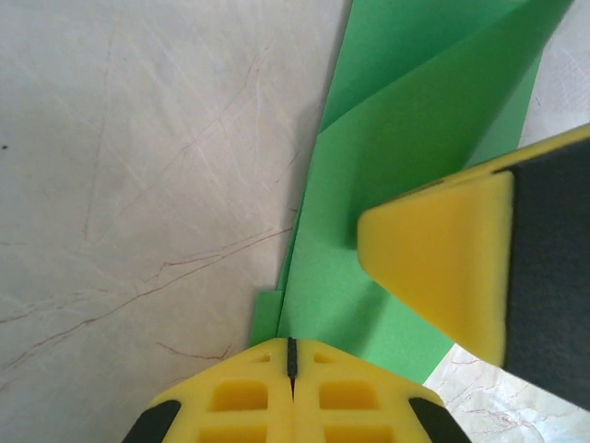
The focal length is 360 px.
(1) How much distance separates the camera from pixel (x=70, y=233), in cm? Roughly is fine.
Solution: 6 cm, roughly.
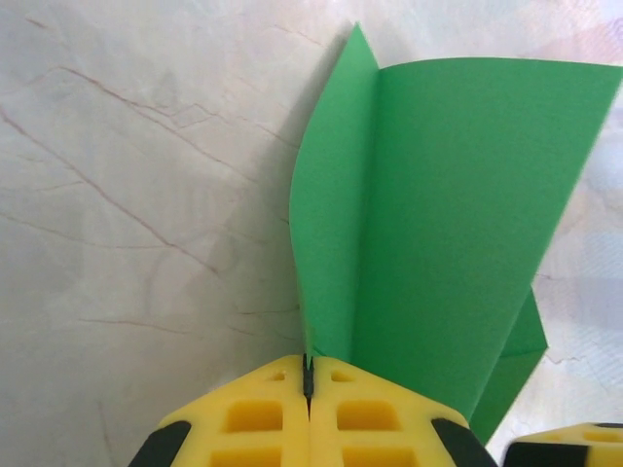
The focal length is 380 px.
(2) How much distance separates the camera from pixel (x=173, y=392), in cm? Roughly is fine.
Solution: 9 cm, roughly.
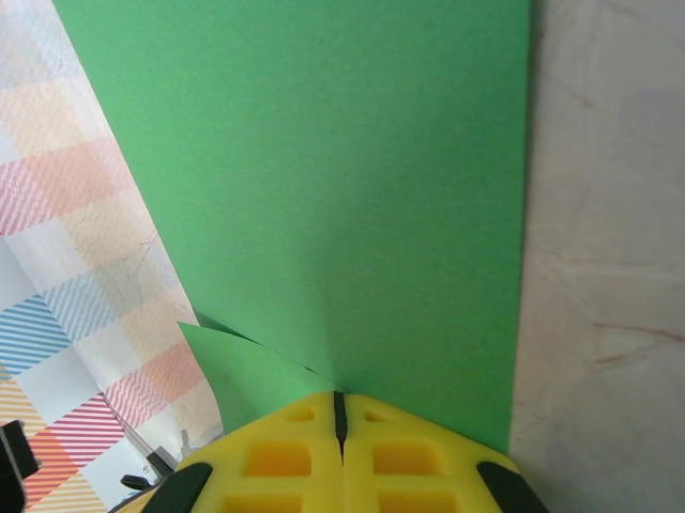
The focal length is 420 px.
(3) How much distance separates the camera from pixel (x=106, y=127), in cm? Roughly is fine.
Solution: 12 cm, roughly.
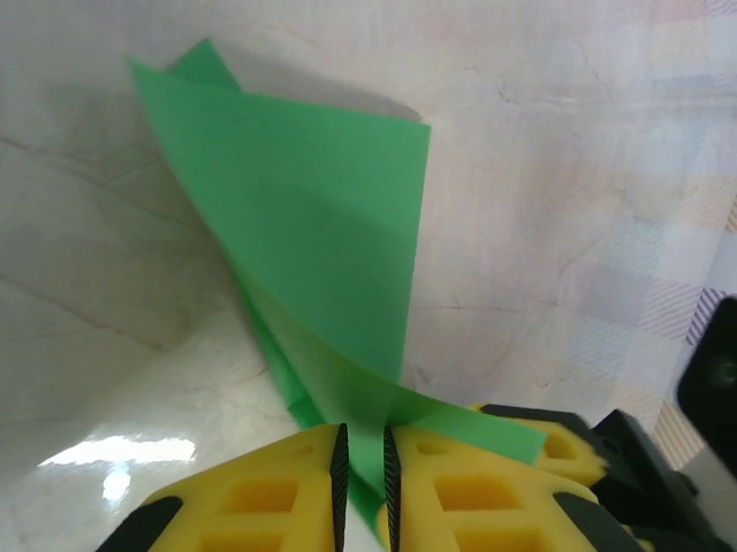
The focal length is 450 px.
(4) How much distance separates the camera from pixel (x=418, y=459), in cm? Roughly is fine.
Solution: 7 cm, roughly.
